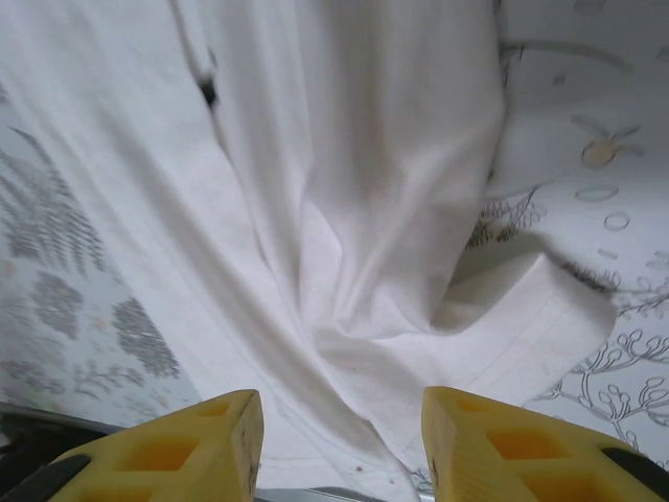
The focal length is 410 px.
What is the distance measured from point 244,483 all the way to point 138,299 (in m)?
0.208

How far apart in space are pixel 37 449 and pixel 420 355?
42.0 centimetres

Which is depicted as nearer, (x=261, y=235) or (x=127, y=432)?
(x=127, y=432)

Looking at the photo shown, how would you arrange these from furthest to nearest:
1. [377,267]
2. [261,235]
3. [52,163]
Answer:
[52,163] → [261,235] → [377,267]

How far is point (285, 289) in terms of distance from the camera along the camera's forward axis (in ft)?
0.639

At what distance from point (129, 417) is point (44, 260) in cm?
14.0

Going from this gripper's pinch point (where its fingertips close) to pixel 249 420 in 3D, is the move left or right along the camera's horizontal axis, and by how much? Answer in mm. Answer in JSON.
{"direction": "left", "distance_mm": 19}

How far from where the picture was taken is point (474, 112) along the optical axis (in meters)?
0.124

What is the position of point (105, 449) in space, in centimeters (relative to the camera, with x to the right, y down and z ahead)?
(-3.8, 3.2, 6.6)

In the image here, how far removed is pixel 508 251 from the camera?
0.481 feet

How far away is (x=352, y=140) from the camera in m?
0.132

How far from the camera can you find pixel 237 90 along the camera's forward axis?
16.7 cm

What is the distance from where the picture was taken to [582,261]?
13.8 cm

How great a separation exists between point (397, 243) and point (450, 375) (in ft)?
0.269

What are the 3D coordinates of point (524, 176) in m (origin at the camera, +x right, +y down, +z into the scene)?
(0.062, -0.025, 0.135)

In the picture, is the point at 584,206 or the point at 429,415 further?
the point at 584,206

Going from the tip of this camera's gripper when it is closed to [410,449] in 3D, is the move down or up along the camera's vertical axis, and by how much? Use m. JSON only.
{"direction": "down", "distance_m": 0.062}

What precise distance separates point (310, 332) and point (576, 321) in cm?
10.6

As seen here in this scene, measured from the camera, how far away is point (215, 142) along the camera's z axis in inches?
7.20

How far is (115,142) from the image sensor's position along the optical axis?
21.0 centimetres

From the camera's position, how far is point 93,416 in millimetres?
357

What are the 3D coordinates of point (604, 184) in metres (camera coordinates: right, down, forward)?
(0.083, -0.021, 0.126)

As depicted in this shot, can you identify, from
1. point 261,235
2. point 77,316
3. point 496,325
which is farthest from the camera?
point 77,316

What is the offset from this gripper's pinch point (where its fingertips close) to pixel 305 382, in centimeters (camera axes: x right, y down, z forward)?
(-1.8, 3.5, 12.7)

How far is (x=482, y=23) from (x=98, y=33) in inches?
6.73

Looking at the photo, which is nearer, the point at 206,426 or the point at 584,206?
the point at 206,426

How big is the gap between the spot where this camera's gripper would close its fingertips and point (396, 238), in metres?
0.054
